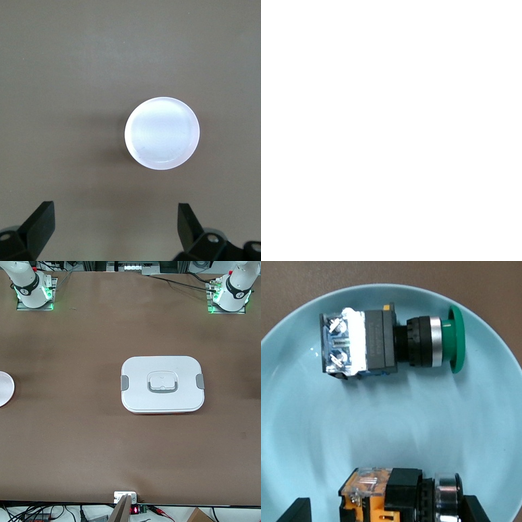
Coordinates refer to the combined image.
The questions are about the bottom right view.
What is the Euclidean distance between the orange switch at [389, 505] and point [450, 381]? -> 3.3 in
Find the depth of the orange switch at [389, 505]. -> 5.2 in
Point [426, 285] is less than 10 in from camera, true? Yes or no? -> Yes
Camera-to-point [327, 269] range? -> 6.8 in
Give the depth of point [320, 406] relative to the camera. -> 6.7 in
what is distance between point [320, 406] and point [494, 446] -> 4.6 in
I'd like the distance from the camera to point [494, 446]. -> 6.5 in
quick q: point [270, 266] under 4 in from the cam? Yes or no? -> No
